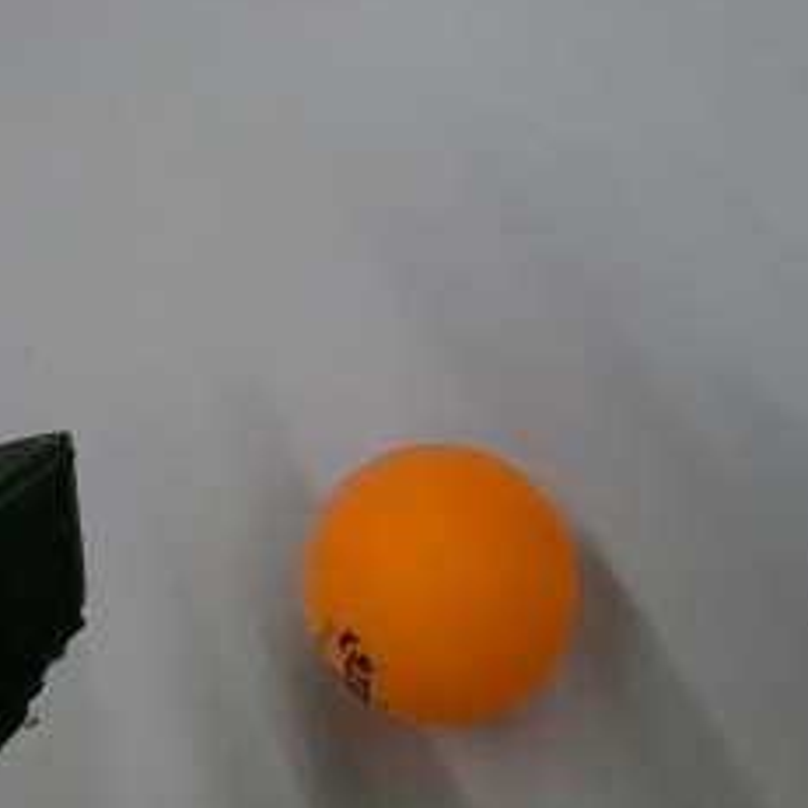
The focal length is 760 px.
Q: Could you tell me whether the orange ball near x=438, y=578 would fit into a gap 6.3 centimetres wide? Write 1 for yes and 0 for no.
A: 1
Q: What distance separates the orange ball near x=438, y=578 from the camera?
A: 0.099 metres or so.
